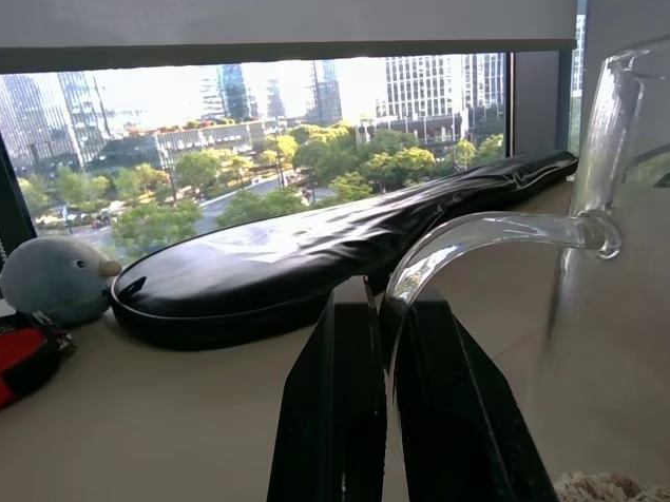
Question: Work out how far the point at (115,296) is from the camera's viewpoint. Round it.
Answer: 0.36 m

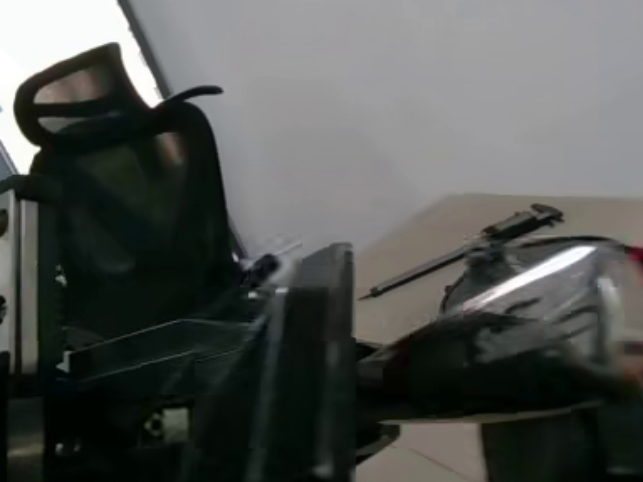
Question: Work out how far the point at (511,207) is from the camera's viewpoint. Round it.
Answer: 0.75 m

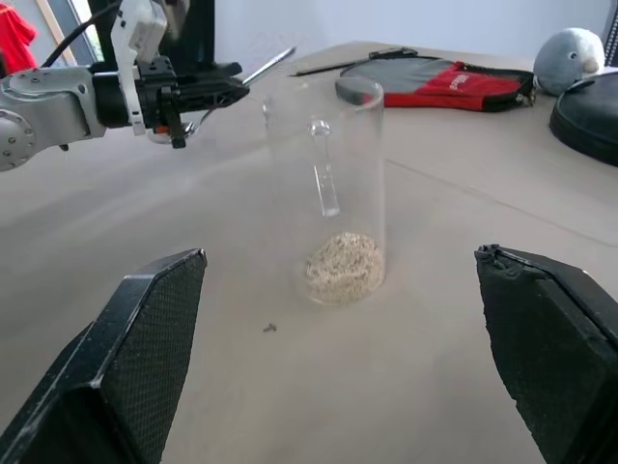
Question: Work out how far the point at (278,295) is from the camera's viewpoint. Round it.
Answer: 0.23 m

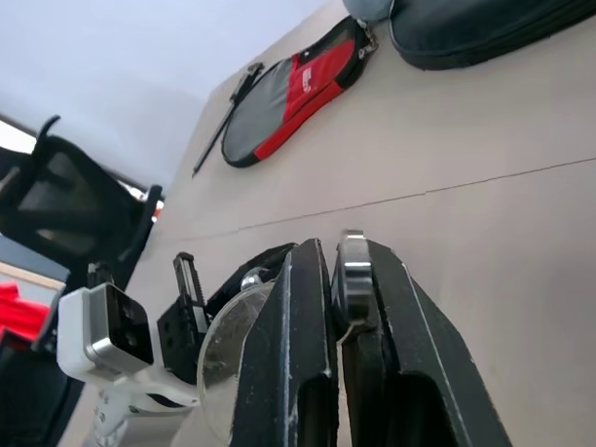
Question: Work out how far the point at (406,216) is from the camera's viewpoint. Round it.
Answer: 0.27 m

